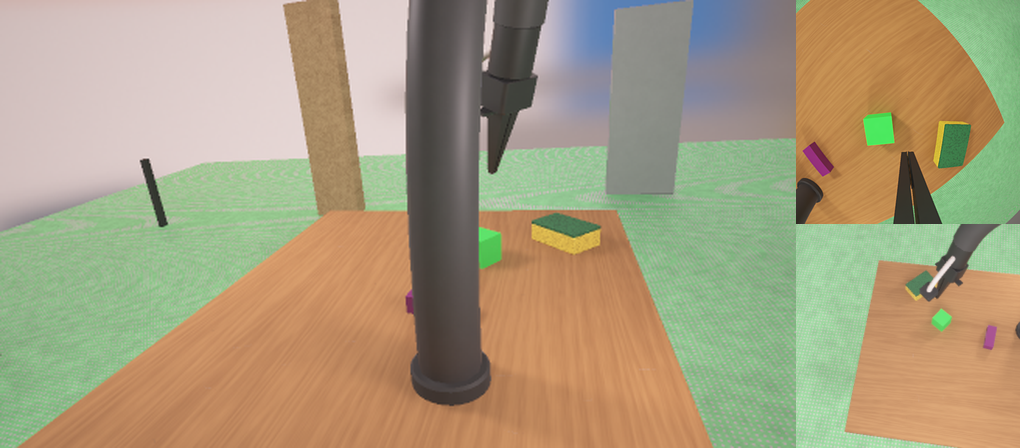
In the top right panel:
[INFO] distance from camera to the block at pixel (x=879, y=129) (cm): 22.2
[INFO] the block at pixel (x=879, y=129) left/right from fingers (cm; use signs: + is left): +4.0
[INFO] lateral correction for the sponge at pixel (x=951, y=144) (cm; use signs: + is left): -10.7
[INFO] the sponge at pixel (x=951, y=144) depth from viewpoint (cm): 25.0
